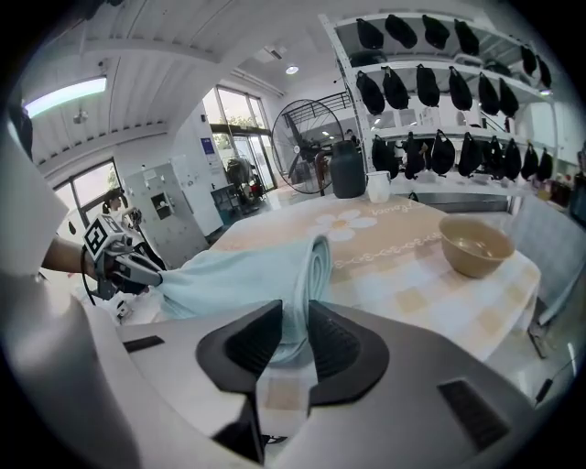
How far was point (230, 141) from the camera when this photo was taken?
375.5cm

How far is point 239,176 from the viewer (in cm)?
353.5

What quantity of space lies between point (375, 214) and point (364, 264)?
20.2 cm

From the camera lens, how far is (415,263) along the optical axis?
0.171 meters

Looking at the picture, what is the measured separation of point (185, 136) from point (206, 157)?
2.398ft

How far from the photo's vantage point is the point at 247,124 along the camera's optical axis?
4302 millimetres

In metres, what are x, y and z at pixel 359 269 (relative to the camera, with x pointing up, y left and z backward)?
(-0.058, -0.099, -0.202)

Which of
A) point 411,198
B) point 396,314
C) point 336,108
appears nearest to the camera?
point 396,314

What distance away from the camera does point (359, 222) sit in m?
0.339

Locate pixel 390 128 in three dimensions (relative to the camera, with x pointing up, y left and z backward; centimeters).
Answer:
(63.7, -57.8, -62.6)

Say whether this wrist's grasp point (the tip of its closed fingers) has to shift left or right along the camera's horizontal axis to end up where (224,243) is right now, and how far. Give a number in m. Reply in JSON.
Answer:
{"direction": "left", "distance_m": 0.254}

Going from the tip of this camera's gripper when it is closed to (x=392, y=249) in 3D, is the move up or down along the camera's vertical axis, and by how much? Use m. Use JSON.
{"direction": "up", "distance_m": 0.023}

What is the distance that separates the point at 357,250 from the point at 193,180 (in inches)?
133.88

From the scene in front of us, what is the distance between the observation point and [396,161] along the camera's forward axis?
2.194 ft

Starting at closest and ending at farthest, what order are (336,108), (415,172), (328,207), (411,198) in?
(328,207) → (415,172) → (411,198) → (336,108)

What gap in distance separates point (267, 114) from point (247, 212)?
5.112 m

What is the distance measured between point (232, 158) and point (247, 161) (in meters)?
0.526

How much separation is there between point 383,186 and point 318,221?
8.90 inches

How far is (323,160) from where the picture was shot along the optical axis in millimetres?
530

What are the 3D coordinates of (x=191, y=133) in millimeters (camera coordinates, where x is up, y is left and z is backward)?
(2386, 2492, -2409)

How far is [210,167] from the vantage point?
2.977 m

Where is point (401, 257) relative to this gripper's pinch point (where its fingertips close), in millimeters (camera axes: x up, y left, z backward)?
(12, -178, -84)

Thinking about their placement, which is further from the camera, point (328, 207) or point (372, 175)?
point (328, 207)

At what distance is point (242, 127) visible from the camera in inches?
160.94

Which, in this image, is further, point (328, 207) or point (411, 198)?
point (411, 198)

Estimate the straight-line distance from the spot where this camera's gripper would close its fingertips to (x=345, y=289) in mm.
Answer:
108

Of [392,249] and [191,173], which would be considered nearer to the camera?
[392,249]
